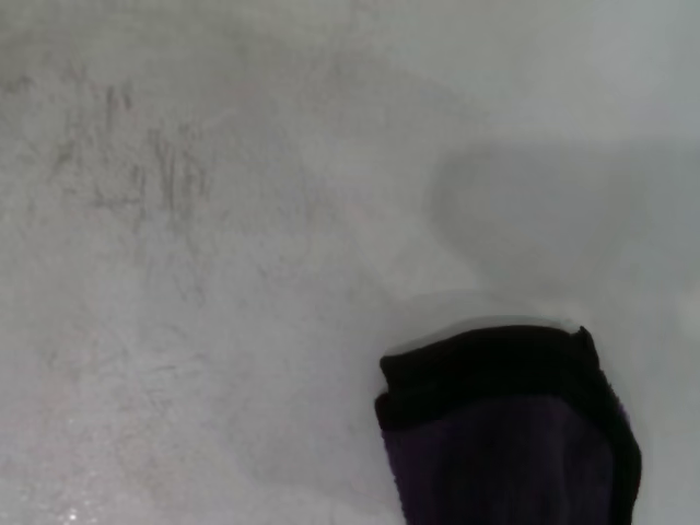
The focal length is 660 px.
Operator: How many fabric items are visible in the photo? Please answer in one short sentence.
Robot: There is one fabric item visible.
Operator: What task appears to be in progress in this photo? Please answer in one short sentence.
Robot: The task appears to be wiping a marked surface with a cloth.
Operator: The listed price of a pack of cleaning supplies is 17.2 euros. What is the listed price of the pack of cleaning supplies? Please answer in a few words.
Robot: 17.2 euros
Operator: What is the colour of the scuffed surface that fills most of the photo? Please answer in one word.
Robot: Grey
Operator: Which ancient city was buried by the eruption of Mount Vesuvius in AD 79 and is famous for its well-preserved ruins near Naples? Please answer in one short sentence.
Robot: The city was Pompeii.
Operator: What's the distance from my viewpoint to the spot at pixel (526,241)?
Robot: About 22.9 cm
